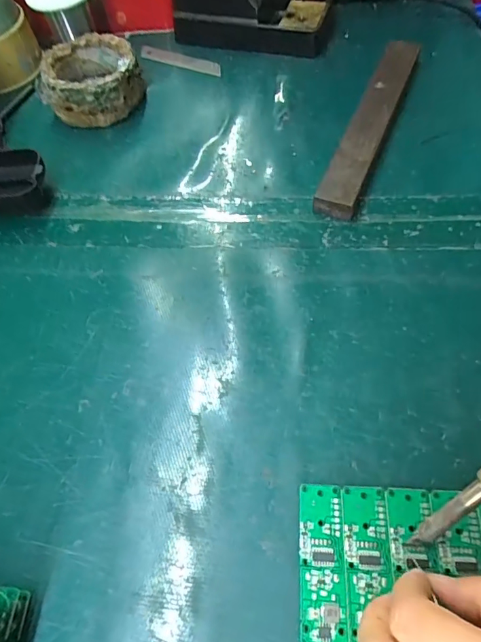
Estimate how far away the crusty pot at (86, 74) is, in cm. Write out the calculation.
Endpoints: (39, 80), (145, 81)
Physical size: about 9.9 cm
Size in pixels = sqrt((145 - 39)^2 + (81 - 80)^2) = 106 px
Focal length: about 440 px
Depth = focal length * physical size / size in pixels = 440 * 9.9 / 106 = 41.1 cm
